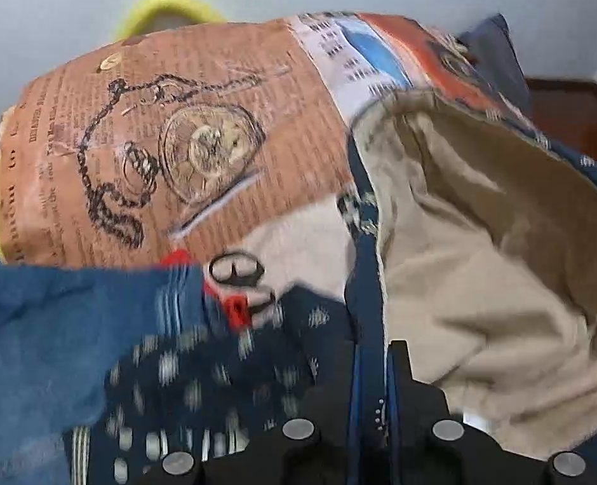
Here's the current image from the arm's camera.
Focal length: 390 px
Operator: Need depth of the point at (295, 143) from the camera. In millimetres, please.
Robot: Approx. 406 mm.
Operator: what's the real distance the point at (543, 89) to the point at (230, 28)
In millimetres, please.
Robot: Approx. 1727 mm.
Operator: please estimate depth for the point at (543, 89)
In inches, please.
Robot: Approx. 61.4 in.
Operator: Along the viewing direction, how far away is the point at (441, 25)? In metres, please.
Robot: Approx. 1.265 m.
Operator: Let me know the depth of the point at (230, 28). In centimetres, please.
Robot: Approx. 52.7 cm.
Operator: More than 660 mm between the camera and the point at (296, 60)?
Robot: No.
